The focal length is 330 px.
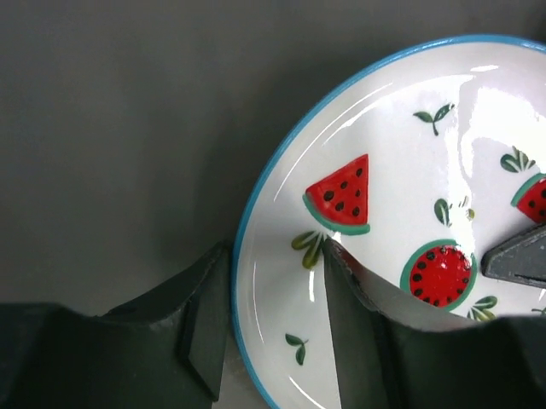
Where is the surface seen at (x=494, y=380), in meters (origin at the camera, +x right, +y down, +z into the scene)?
(0.023, 0.019, 0.035)

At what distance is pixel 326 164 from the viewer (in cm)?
13.8

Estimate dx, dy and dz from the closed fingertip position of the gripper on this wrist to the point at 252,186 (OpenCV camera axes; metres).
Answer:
(-0.013, -0.028, 0.005)

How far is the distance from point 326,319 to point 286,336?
0.020 metres

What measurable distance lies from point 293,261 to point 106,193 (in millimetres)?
81

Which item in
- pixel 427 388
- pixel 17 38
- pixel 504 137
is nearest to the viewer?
pixel 427 388

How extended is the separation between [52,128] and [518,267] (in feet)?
0.712

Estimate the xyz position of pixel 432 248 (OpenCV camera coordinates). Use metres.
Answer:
(0.074, 0.021, 0.157)

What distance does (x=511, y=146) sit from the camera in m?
0.153

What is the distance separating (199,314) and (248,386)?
3.75 inches

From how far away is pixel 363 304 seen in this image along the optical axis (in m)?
0.079

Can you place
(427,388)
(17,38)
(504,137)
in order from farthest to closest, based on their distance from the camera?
(504,137) → (17,38) → (427,388)

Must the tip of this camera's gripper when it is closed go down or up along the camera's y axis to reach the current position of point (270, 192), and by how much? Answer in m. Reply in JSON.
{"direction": "up", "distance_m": 0.024}

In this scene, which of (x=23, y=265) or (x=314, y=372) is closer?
(x=23, y=265)

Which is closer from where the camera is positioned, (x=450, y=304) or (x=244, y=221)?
(x=244, y=221)

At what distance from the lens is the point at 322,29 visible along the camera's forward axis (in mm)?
160

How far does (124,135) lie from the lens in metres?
0.132

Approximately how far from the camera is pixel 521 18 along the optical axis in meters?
0.210

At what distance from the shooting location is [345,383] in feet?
0.333

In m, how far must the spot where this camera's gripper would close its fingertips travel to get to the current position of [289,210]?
0.021

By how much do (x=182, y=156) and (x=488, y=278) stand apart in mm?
160

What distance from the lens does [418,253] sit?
15.6cm

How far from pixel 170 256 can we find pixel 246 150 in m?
0.058

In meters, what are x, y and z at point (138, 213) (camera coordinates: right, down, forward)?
(-0.057, 0.003, 0.137)

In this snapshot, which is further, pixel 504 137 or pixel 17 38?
pixel 504 137

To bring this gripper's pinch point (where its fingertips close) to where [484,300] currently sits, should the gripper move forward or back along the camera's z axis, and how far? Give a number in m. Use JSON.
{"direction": "forward", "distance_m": 0.021}

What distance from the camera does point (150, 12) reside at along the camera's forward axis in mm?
132
